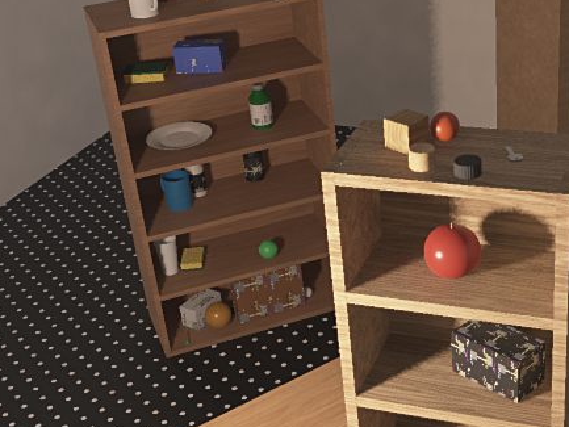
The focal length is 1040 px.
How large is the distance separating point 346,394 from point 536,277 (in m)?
0.33

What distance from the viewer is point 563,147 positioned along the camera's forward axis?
4.388ft

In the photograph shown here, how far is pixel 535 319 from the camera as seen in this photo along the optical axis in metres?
1.33

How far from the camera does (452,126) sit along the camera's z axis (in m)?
1.37

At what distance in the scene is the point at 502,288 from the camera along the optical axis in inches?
54.95

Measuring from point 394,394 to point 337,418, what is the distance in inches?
11.80

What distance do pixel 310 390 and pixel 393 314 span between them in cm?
31.1

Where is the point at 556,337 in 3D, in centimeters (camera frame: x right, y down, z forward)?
(35.4, 16.1, 133.0)

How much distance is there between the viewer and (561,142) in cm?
135.1

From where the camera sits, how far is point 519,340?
1.47 metres

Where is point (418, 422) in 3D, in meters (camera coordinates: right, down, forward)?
(0.223, 0.349, 1.719)

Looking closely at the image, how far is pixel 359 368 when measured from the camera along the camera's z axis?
4.996 ft

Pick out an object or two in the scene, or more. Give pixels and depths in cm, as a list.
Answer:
- block [406, 130]: 135.0 cm
- ball [444, 126]: 136.7 cm
- cap [468, 167]: 128.0 cm

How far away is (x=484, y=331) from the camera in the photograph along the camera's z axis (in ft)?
4.93
